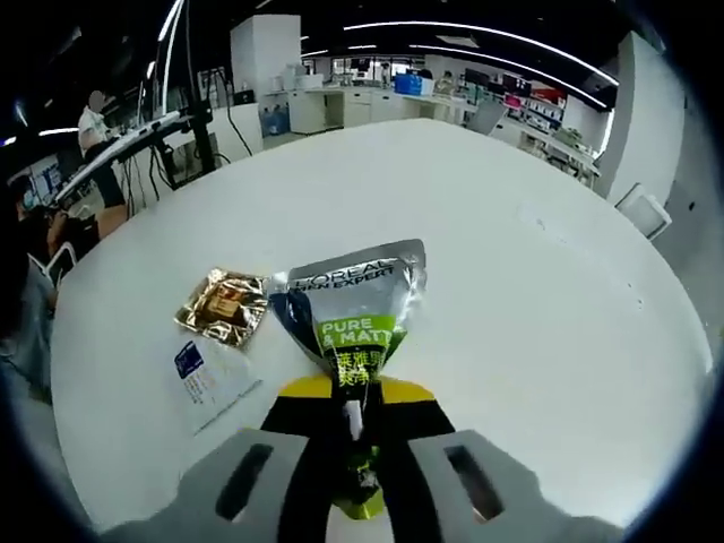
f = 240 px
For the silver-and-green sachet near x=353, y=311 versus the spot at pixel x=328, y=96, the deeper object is the spot at pixel x=328, y=96.
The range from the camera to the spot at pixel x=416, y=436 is 2.5 inches.
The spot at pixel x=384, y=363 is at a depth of 4.2 inches.
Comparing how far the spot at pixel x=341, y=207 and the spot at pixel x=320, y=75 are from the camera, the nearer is the spot at pixel x=341, y=207.
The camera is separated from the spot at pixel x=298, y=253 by 7.8 inches.
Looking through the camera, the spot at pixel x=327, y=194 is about 10.8 inches away.
